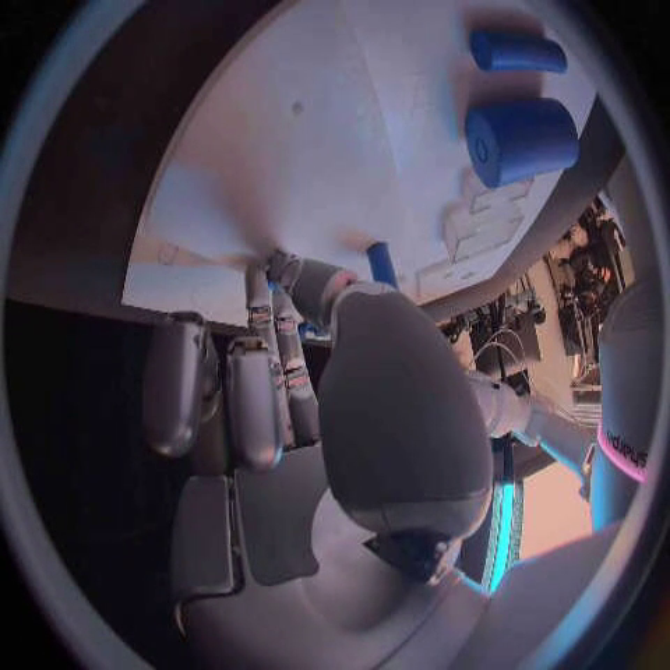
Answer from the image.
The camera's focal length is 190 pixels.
[request] So how far is the point at (420,233) from the point at (180,258)? Give it in mm. Roughly is fine. Leave out the unit.
[reply] 191
[request] So how far is the point at (479,272) from the point at (172,270)? Give it in mm. Roughly is fine. Leave out the unit.
[reply] 389
[request] So how far is the point at (316,246) from the point at (405,235)? Give it in mm. Roughly is fine. Leave out the unit.
[reply] 75
[request] Depth to the point at (479,272), please. Give it in mm. Roughly is fine. Leave out the unit.
[reply] 245
[request] Depth reading at the point at (420,233)? Give it in mm. Roughly is fine. Leave out the unit.
[reply] 144
[request] Estimate depth: the point at (316,246). Give it in mm. Roughly is fine. Leave out the unit.
[reply] 138
[request] Tell me the distance between the camera and the point at (210,190). Give it in mm. Roughly is fine. Leave out the unit.
[reply] 73
[request] What's the depth of the point at (172,270) in this frame? Give it in mm. Roughly is fine. Leave out the unit.
[reply] 110
